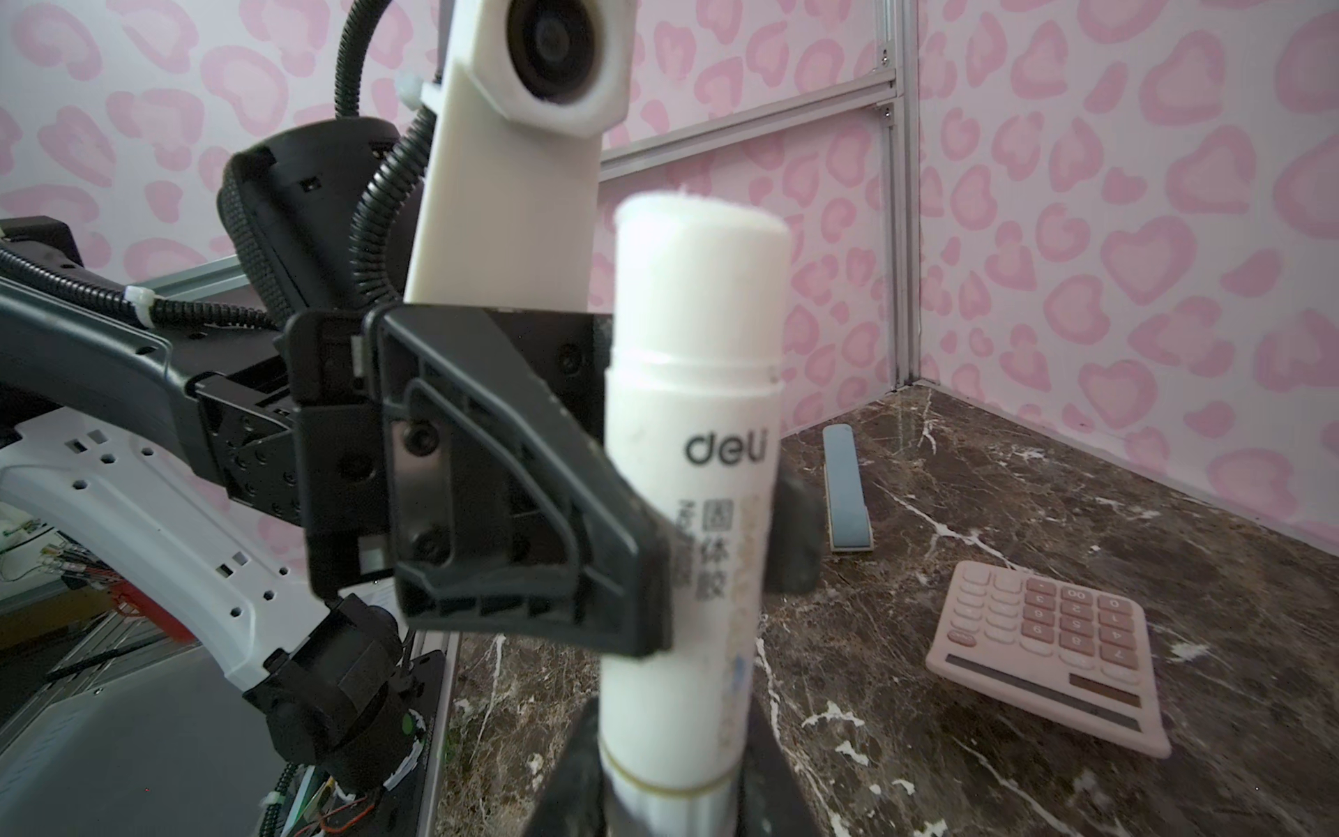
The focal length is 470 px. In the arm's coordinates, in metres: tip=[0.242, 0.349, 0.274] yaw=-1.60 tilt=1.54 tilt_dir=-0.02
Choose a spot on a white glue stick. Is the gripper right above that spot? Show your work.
White glue stick: at (704, 254)
Going straight down, the gripper lands at: (660, 688)
Offset right in the picture ≈ 0.025 m
Offset up in the picture ≈ -0.004 m
Picture right, in the arm's axes = (cos(yaw), sin(yaw)) = (cos(-1.60), sin(-1.60)) = (-0.029, -1.000)
Picture up, in the arm's axes = (-sin(yaw), cos(yaw)) = (1.000, -0.029)
Move = offset right × picture right + offset up × picture up = 0.025 × (-0.029, -1.000) + (-0.004) × (1.000, -0.029) = (-0.005, -0.025) m
New position = tip + move = (0.242, 0.349) + (-0.005, -0.025) = (0.237, 0.324) m
Distance to move = √((-0.005)² + (-0.025)²) = 0.025 m
Lined up (within 0.02 m)? 0.025 ≥ 0.02, so no
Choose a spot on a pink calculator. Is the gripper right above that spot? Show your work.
Pink calculator: at (1043, 643)
Going straight down, the gripper lands at: (660, 688)
Offset right in the picture ≈ 0.214 m
Offset up in the picture ≈ 0.161 m
Picture right, in the arm's axes = (cos(yaw), sin(yaw)) = (cos(-1.60), sin(-1.60)) = (-0.029, -1.000)
Picture up, in the arm's axes = (-sin(yaw), cos(yaw)) = (1.000, -0.029)
Move = offset right × picture right + offset up × picture up = 0.214 × (-0.029, -1.000) + 0.161 × (1.000, -0.029) = (0.155, -0.219) m
New position = tip + move = (0.242, 0.349) + (0.155, -0.219) = (0.397, 0.130) m
Distance to move = √(0.155² + (-0.219)²) = 0.268 m
Lined up (within 0.02 m)? 0.268 ≥ 0.02, so no
